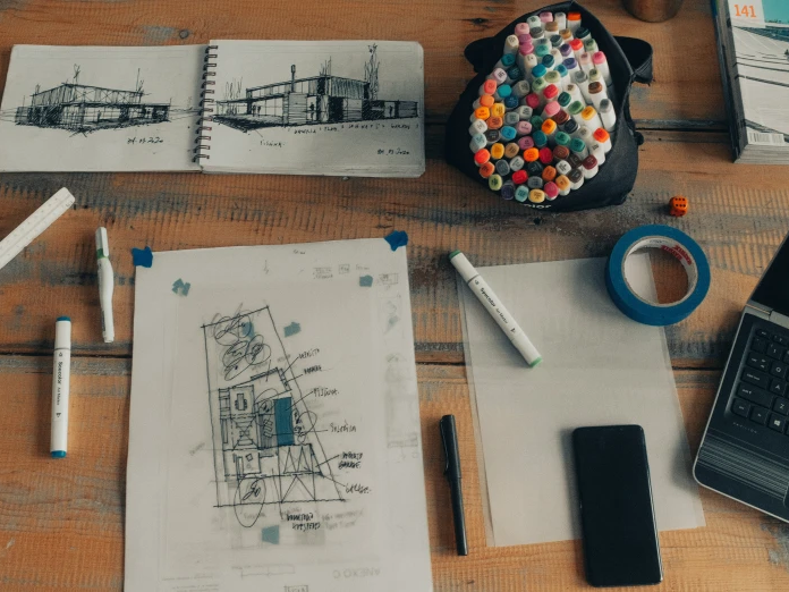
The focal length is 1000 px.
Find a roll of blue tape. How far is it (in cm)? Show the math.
Position in the image: (681, 255)
Edge pixels: (605, 284), (709, 267)
Size in pixels = √((709 − 605)² + (284 − 267)²) = 105 px
Real size ≈ 10.7 cm
Depth = focal length × real size ÷ size in pixels = 1000 × 10.7 ÷ 105 = 101.9 cm
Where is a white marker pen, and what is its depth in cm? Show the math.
Position in the image: (60, 388)
Edge pixels: (58, 457), (62, 316)
Size in pixels = √((62 − 58)² + (457 − 316)²) = 141 px
Real size ≈ 14.3 cm
Depth = focal length × real size ÷ size in pixels = 1000 × 14.3 ÷ 141 = 101.4 cm
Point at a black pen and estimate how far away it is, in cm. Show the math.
Position in the image: (455, 480)
Edge pixels: (447, 415), (463, 555)
Size in pixels = √((463 − 447)² + (555 − 415)²) = 141 px
Real size ≈ 13.8 cm
Depth = focal length × real size ÷ size in pixels = 1000 × 13.8 ÷ 141 = 97.9 cm
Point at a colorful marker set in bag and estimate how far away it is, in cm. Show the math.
Position in the image: (543, 111)
Edge pixels: (523, 200), (566, 14)
Size in pixels = √((566 − 523)² + (200 − 14)²) = 191 px
Real size ≈ 18.8 cm
Depth = focal length × real size ÷ size in pixels = 1000 × 18.8 ÷ 191 = 98.4 cm
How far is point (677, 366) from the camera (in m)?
1.026
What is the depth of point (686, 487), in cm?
99.0
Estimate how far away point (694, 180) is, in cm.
108.9
